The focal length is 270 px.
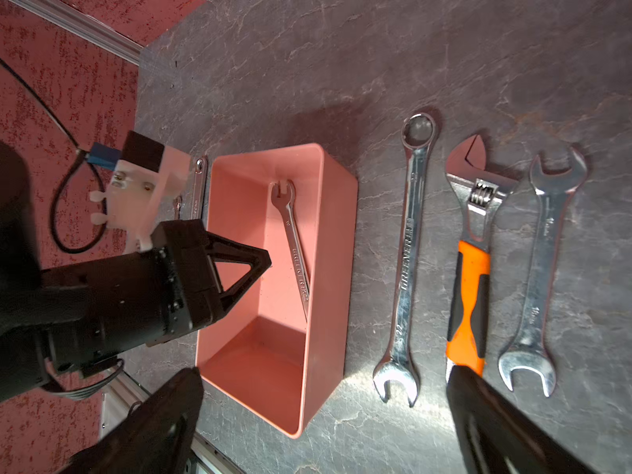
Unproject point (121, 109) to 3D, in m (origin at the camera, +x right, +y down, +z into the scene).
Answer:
(-0.486, -0.298, 0.668)

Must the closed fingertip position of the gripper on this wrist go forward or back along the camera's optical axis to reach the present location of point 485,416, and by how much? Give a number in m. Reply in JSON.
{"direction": "back", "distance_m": 0.021}

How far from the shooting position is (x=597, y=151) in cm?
18.7

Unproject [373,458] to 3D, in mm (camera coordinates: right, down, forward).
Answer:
(59, 211, 274)

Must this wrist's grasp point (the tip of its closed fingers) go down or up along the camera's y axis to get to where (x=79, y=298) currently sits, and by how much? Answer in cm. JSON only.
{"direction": "up", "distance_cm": 2.0}

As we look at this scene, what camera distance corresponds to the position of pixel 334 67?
0.32 meters

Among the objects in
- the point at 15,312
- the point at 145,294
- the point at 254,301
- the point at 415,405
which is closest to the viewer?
the point at 15,312

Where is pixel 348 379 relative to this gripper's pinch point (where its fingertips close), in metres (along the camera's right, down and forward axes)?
(0.033, 0.096, 0.198)

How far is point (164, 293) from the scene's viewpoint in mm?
178

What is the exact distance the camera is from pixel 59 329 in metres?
0.14

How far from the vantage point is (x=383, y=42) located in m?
0.29

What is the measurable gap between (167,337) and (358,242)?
194 mm

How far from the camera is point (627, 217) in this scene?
7.02 inches

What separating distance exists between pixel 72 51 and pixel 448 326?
0.87m

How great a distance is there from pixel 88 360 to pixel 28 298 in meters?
0.05

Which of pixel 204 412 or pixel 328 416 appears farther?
pixel 204 412

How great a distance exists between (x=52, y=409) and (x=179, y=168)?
74.0cm

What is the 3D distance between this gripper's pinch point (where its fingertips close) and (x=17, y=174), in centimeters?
13.4

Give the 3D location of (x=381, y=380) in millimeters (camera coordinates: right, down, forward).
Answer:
(66, 134, 268)

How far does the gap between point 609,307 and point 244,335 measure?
0.36 metres

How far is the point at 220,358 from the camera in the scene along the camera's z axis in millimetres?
328

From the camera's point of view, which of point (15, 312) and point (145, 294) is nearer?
point (15, 312)

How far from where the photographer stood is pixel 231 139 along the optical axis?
431 mm

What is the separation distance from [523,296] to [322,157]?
0.631ft

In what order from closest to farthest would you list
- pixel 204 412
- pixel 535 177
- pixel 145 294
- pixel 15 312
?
pixel 15 312, pixel 145 294, pixel 535 177, pixel 204 412

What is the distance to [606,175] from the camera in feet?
0.60

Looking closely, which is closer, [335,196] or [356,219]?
[335,196]
